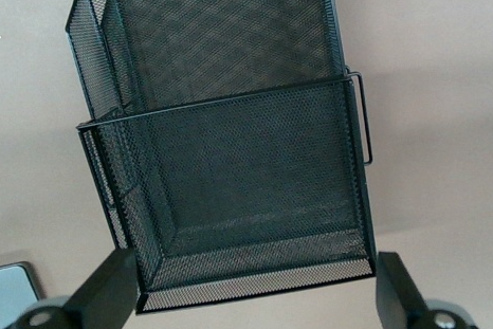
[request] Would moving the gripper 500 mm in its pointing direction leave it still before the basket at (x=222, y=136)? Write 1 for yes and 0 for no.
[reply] 0
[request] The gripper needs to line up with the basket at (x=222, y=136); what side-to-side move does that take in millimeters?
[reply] 68 mm left
